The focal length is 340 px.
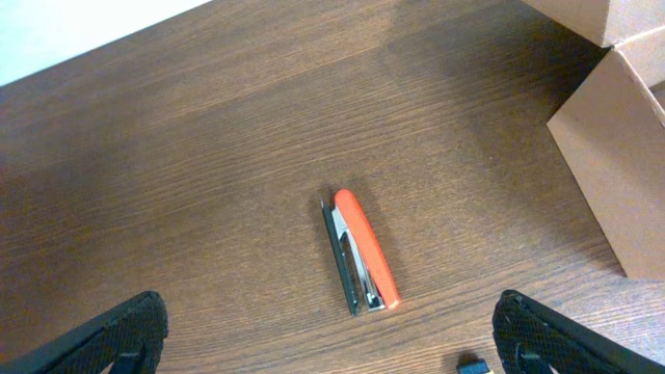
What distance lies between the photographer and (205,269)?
32.1cm

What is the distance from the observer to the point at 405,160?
12.04 inches

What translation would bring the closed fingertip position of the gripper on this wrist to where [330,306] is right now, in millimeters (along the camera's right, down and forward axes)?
(-1, 67, 192)

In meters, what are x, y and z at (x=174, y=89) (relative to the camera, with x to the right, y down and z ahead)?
(-0.184, -0.114, 0.388)

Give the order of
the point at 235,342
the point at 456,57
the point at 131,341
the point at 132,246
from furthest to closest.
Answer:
the point at 132,246, the point at 456,57, the point at 235,342, the point at 131,341

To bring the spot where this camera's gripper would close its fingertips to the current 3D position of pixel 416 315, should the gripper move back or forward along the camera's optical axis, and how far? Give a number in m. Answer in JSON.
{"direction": "forward", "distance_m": 0.176}

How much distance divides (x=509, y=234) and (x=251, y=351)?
0.24 meters

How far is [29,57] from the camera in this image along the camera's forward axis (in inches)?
16.84

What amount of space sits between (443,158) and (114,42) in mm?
433

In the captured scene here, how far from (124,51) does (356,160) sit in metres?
0.34

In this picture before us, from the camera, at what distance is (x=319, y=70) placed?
1.153 feet

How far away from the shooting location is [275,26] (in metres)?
0.38

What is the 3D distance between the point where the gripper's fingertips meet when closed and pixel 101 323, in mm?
54

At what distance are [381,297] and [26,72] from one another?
53.9cm

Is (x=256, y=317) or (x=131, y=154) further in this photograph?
(x=131, y=154)

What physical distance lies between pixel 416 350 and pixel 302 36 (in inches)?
12.84

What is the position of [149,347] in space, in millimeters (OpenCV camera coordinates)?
(-48, 41, 87)

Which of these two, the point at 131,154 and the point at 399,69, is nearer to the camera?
the point at 399,69

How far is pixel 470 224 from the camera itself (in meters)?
0.28

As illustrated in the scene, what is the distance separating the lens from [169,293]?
32.3 centimetres

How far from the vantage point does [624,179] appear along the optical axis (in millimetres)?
215

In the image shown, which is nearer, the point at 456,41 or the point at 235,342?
the point at 235,342

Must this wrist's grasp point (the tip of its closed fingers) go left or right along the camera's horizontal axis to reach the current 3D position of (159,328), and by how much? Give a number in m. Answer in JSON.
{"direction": "left", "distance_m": 0.047}

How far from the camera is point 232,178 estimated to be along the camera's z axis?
341 millimetres

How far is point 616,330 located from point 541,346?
23.7 centimetres

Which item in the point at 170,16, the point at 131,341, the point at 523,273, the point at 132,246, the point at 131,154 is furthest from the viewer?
the point at 170,16

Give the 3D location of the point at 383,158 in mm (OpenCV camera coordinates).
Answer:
(47, -27, 311)
